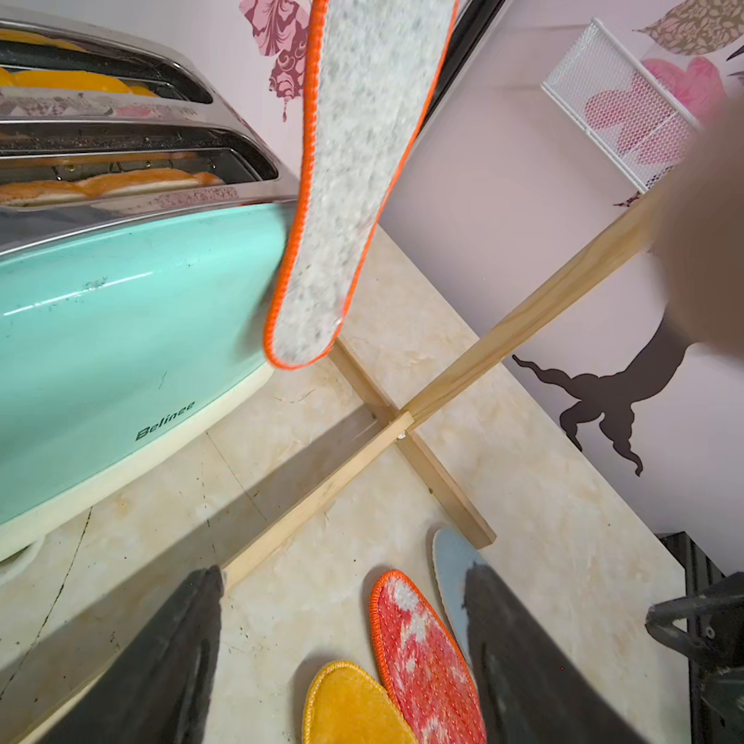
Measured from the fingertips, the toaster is 5 inches away.
